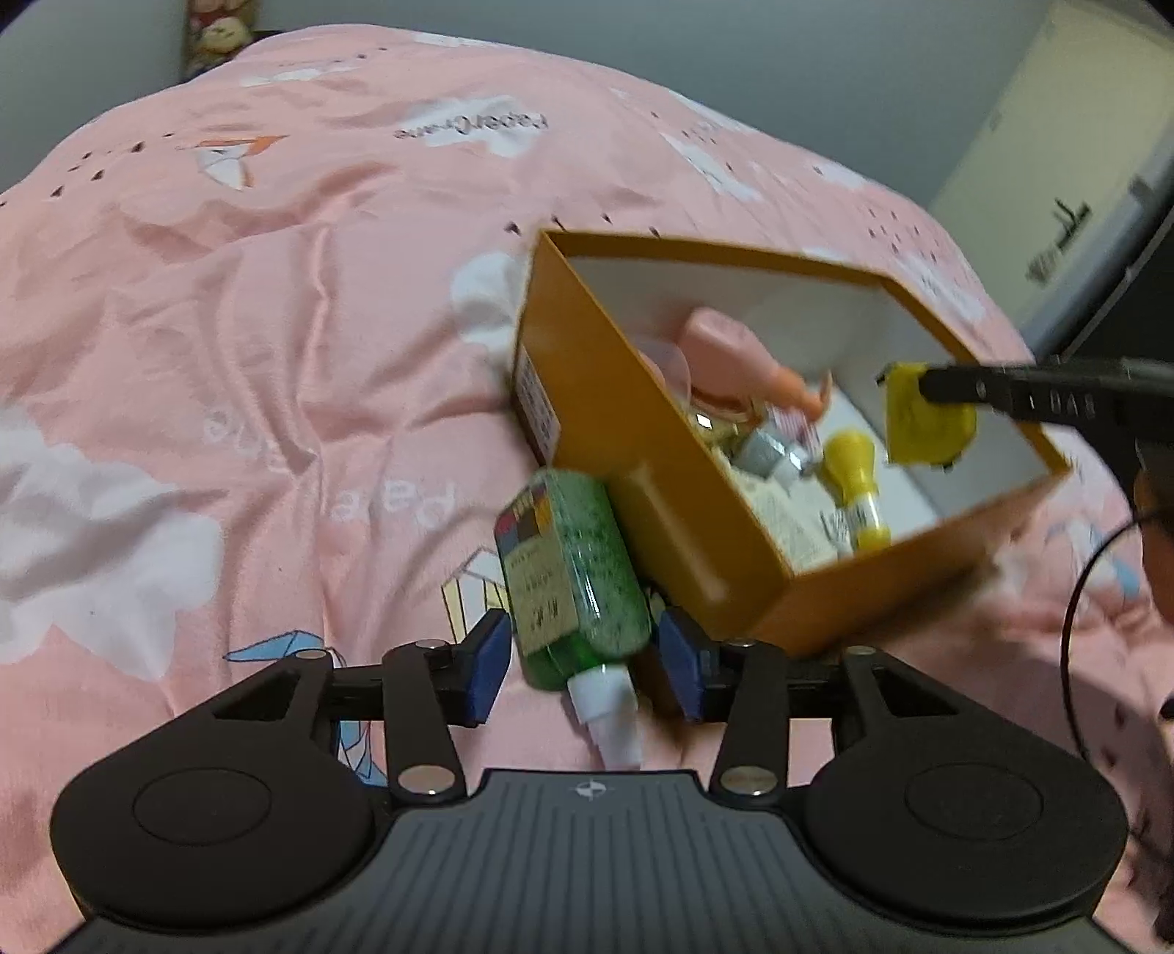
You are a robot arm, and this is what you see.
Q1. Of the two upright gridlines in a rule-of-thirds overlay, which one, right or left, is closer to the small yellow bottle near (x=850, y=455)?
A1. right

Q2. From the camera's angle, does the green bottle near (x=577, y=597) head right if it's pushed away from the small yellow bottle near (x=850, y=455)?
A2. no

